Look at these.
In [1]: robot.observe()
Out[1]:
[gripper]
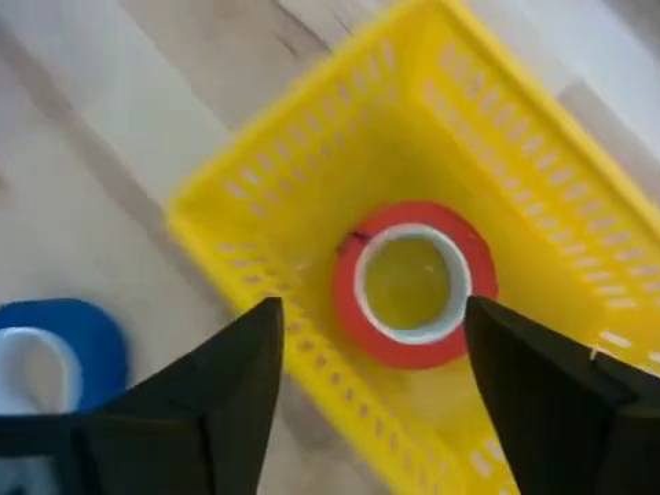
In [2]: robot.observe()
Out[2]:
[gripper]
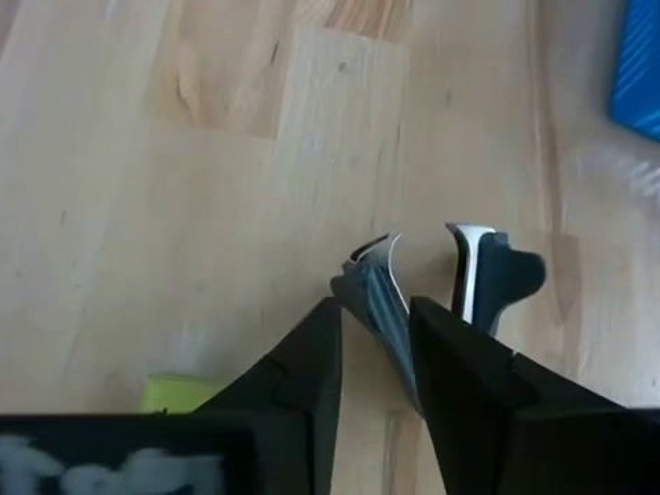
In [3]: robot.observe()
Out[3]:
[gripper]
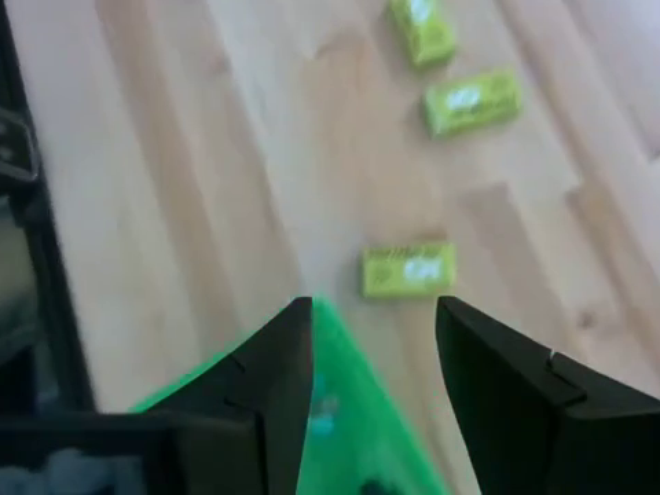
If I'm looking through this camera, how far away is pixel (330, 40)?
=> 0.295 m
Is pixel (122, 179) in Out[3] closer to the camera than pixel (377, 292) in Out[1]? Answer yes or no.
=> No
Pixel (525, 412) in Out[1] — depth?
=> 0.085 m
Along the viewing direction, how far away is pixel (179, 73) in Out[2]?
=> 0.148 m
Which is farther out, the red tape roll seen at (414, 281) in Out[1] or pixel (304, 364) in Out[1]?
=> The red tape roll seen at (414, 281) in Out[1]
